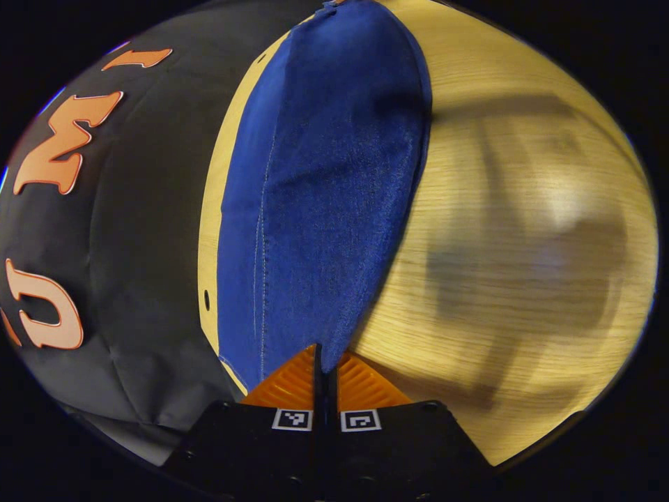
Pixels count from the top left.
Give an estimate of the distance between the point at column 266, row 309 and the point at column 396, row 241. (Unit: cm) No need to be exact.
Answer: 15 cm
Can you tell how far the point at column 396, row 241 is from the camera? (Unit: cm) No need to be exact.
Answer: 11 cm
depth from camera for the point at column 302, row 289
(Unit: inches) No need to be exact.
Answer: 6 in
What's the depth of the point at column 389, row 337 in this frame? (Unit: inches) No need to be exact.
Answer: 4 in
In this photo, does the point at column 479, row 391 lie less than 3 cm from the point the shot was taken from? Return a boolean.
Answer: false
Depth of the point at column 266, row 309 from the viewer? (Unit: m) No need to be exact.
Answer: 0.20 m
